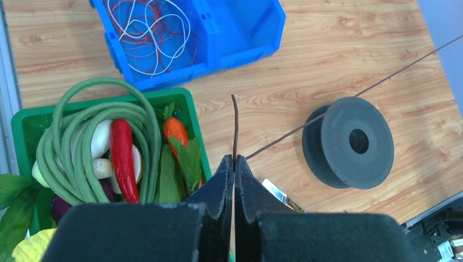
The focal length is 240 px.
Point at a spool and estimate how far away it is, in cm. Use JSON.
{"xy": [348, 143], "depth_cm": 48.7}
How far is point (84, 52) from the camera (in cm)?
41.6
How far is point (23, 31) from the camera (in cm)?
39.3
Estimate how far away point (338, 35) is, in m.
0.634
